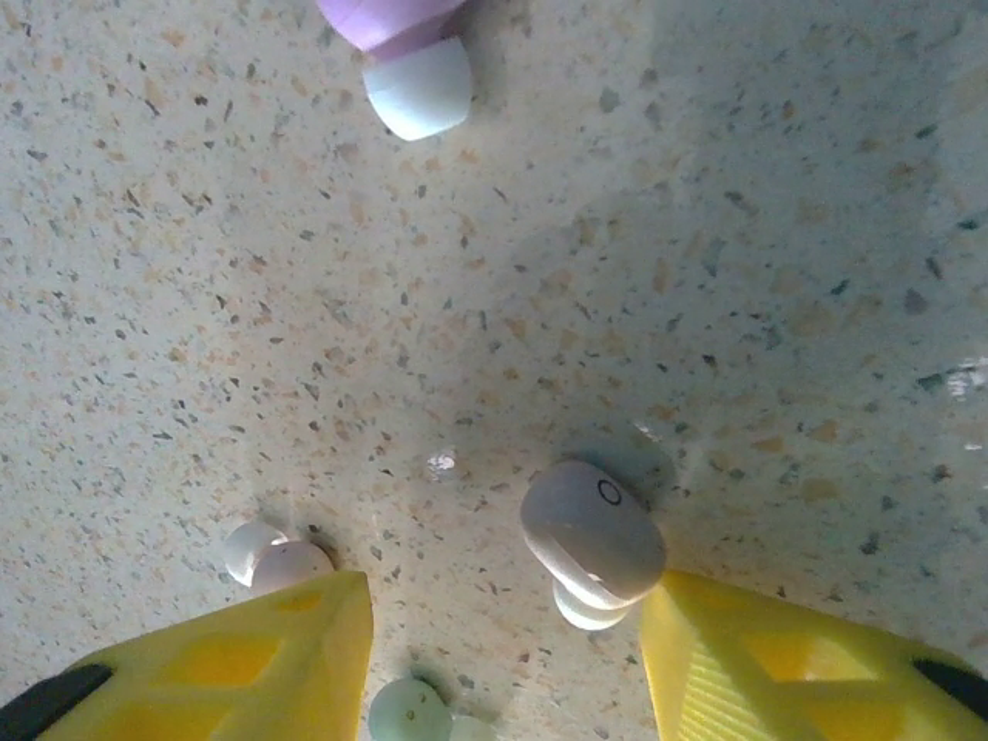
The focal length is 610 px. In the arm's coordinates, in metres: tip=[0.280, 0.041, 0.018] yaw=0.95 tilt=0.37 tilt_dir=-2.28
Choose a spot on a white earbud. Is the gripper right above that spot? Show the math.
White earbud: at (592, 537)
Where the gripper would land: (526, 558)
Gap right in the picture: about 0.014 m
Gap up in the picture: about 0.017 m
Picture right, in the arm's axes = (cos(yaw), sin(yaw)) = (cos(0.95), sin(0.95)) = (0.582, 0.813)
Picture up, in the arm's axes = (-sin(yaw), cos(yaw)) = (-0.813, 0.582)
Move = gap right * picture right + gap up * picture up = 0.014 * (0.582, 0.813) + 0.017 * (-0.813, 0.582) = (-0.006, 0.021) m
Target = tip + move = (0.280, 0.041) + (-0.006, 0.021) = (0.274, 0.062) m
Distance to move = sqrt((-0.006)^2 + 0.021^2) = 0.022 m
Lined up (within 0.02 m)? 0.022 >= 0.02, so no
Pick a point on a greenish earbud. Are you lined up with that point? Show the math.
Greenish earbud: at (411, 715)
Where the gripper would land: (526, 558)
Gap right in the picture: about -0.021 m
Gap up in the picture: about -0.042 m
Picture right, in the arm's axes = (cos(yaw), sin(yaw)) = (cos(0.95), sin(0.95)) = (0.582, 0.813)
Picture up, in the arm's axes = (-sin(yaw), cos(yaw)) = (-0.813, 0.582)
Move = gap right * picture right + gap up * picture up = -0.021 * (0.582, 0.813) + (-0.042) * (-0.813, 0.582) = (0.022, -0.042) m
Target = tip + move = (0.280, 0.041) + (0.022, -0.042) = (0.302, -0.001) m
Distance to move = sqrt(0.022^2 + (-0.042)^2) = 0.047 m
Lined up (within 0.02 m)? 0.047 >= 0.02, so no
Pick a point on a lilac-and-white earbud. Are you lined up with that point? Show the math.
Lilac-and-white earbud: at (411, 62)
Where the gripper would land: (526, 558)
Gap right in the picture: about -0.009 m
Gap up in the picture: about 0.074 m
Picture right, in the arm's axes = (cos(yaw), sin(yaw)) = (cos(0.95), sin(0.95)) = (0.582, 0.813)
Picture up, in the arm's axes = (-sin(yaw), cos(yaw)) = (-0.813, 0.582)
Move = gap right * picture right + gap up * picture up = -0.009 * (0.582, 0.813) + 0.074 * (-0.813, 0.582) = (-0.065, 0.036) m
Target = tip + move = (0.280, 0.041) + (-0.065, 0.036) = (0.215, 0.077) m
Distance to move = sqrt((-0.065)^2 + 0.036^2) = 0.074 m
Lined up (within 0.02 m)? 0.074 >= 0.02, so no
